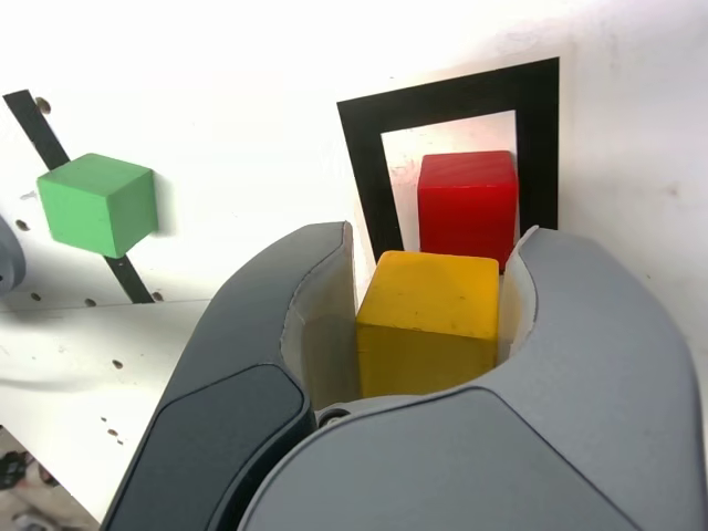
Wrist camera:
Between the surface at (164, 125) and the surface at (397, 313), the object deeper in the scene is the surface at (164, 125).
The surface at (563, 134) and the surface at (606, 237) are six centimetres apart.
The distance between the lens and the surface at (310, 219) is twenty-four centimetres.
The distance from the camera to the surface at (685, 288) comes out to twenty-two centimetres.
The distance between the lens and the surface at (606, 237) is twenty-one centimetres.
